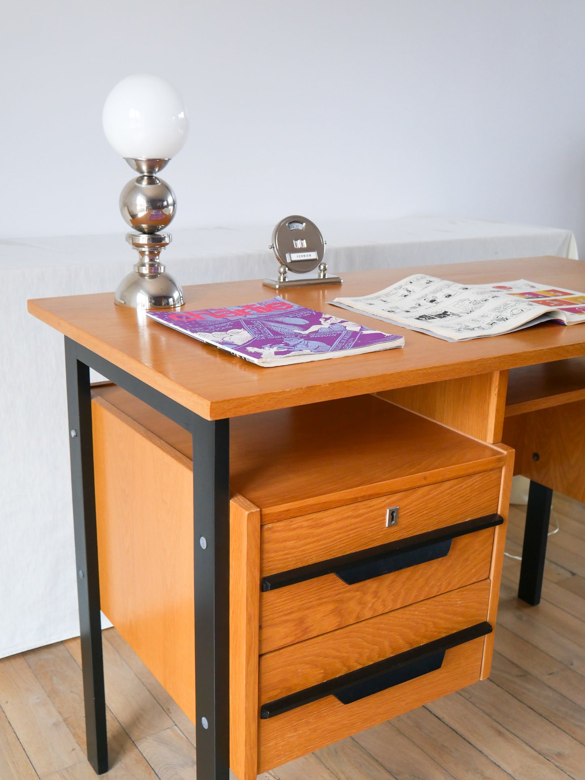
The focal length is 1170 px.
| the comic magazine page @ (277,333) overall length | 1ft. |
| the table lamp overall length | 1ft. |
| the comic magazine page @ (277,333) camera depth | 5ft. |
